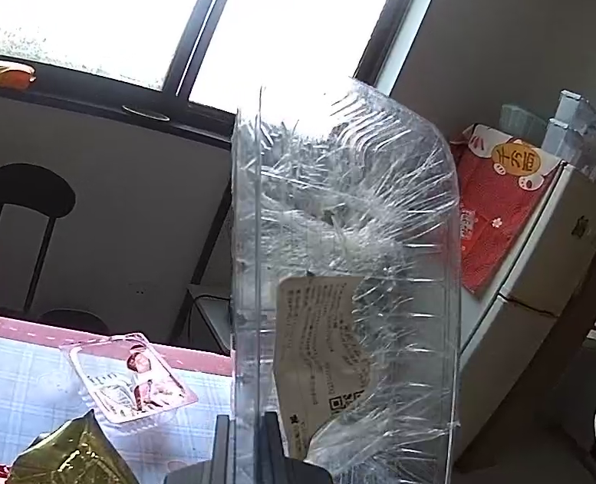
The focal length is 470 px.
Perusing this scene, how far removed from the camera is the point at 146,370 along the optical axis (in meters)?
0.547

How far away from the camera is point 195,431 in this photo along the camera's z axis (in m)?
0.544

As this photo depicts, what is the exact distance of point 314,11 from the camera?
1.569 m

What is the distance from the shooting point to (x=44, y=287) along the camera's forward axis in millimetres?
1365

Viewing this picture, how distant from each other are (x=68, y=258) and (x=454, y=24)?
64.62 inches

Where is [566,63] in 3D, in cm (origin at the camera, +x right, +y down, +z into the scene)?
(132.1, -91.4, 192.9)

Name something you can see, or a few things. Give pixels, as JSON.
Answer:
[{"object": "clear tray", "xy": [350, 314]}]

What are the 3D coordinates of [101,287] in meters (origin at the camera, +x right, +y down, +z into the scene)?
(-0.653, 0.140, 1.479)

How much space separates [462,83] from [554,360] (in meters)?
1.251

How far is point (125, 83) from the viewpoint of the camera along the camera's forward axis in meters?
1.345

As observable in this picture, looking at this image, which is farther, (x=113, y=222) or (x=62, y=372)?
(x=113, y=222)

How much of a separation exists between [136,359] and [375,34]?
1593 mm

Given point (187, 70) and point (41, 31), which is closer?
point (41, 31)

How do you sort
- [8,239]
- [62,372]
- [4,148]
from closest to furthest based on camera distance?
[62,372] < [4,148] < [8,239]

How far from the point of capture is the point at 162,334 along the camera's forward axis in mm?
1690

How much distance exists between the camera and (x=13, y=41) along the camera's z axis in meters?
1.125

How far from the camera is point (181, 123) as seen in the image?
57.68 inches

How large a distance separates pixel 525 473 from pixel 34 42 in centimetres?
297.7
